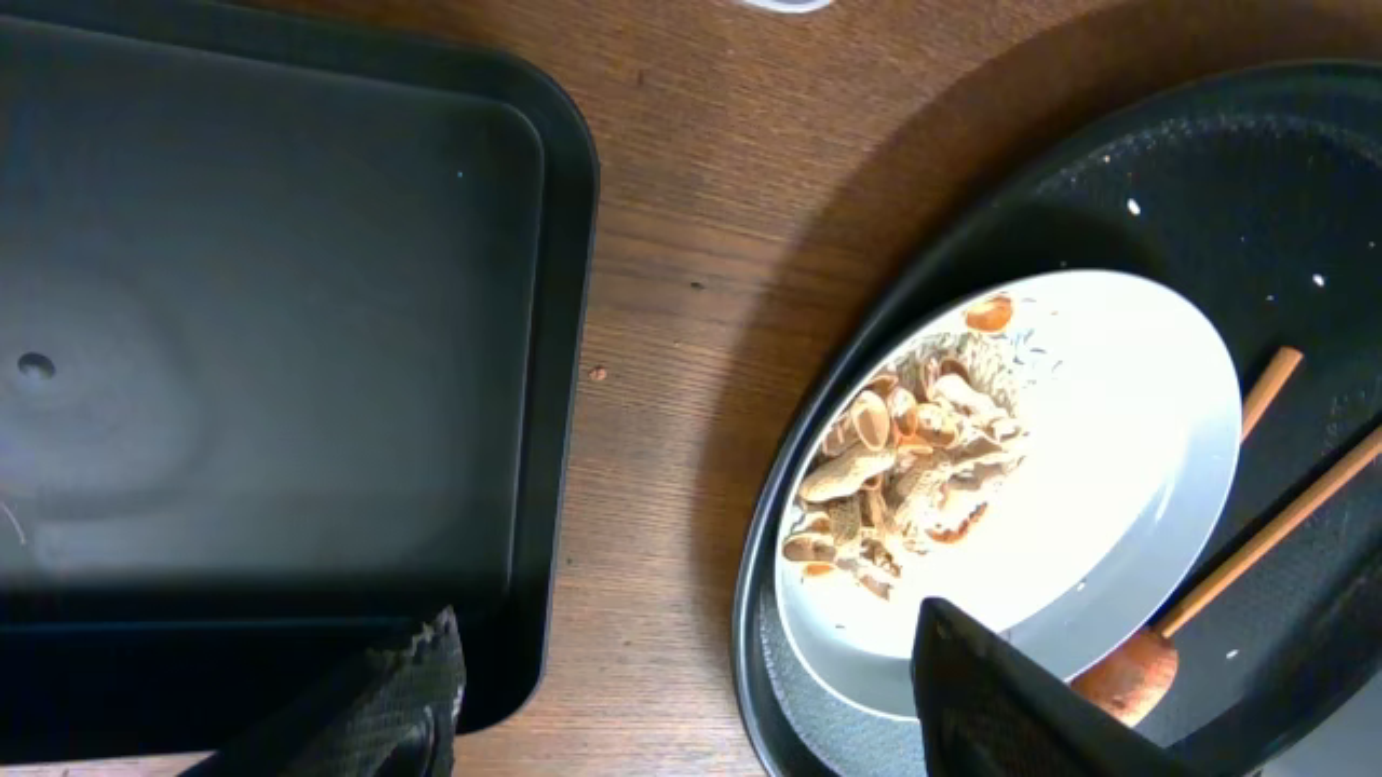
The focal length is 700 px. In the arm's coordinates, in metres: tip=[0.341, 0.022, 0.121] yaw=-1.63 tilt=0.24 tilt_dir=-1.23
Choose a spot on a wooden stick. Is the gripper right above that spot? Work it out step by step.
Wooden stick: at (1173, 624)
Spot straight below the gripper: (598, 347)
Gap right in the image ≈ 0.259 m
Gap up in the image ≈ -0.149 m
Image right, in the arm's axes = (cos(yaw), sin(yaw)) = (cos(-1.63), sin(-1.63)) = (-0.059, -0.998)
Image up, in the arm's axes = (-sin(yaw), cos(yaw)) = (0.998, -0.059)
Move = gap right × image right + gap up × image up = 0.259 × (-0.059, -0.998) + (-0.149) × (0.998, -0.059) = (-0.164, -0.250) m
Goal = tip + move = (0.341, 0.022) + (-0.164, -0.250) = (0.177, -0.228) m
Distance to move = √((-0.164)² + (-0.250)²) = 0.299 m
Lined up (within 0.02 m)? 0.299 ≥ 0.02, so no
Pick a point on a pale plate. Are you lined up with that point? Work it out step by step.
Pale plate: at (1076, 553)
Spot straight below the gripper: (598, 347)
Gap right in the image ≈ 0.195 m
Gap up in the image ≈ -0.101 m
Image right, in the arm's axes = (cos(yaw), sin(yaw)) = (cos(-1.63), sin(-1.63)) = (-0.059, -0.998)
Image up, in the arm's axes = (-sin(yaw), cos(yaw)) = (0.998, -0.059)
Move = gap right × image right + gap up × image up = 0.195 × (-0.059, -0.998) + (-0.101) × (0.998, -0.059) = (-0.112, -0.189) m
Goal = tip + move = (0.341, 0.022) + (-0.112, -0.189) = (0.229, -0.167) m
Distance to move = √((-0.112)² + (-0.189)²) = 0.220 m
Lined up (within 0.02 m)? 0.220 ≥ 0.02, so no
